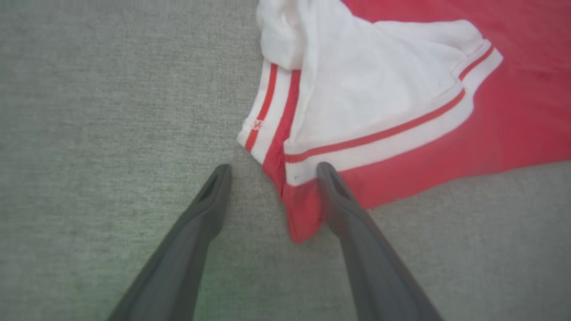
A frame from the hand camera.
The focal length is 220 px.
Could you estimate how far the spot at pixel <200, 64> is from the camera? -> 121 millimeters
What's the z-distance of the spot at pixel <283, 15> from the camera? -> 106 millimeters
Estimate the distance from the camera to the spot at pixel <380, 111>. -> 110 millimeters
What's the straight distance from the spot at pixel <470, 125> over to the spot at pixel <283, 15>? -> 120 millimeters
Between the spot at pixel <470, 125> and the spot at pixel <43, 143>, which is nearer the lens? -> the spot at pixel <43, 143>
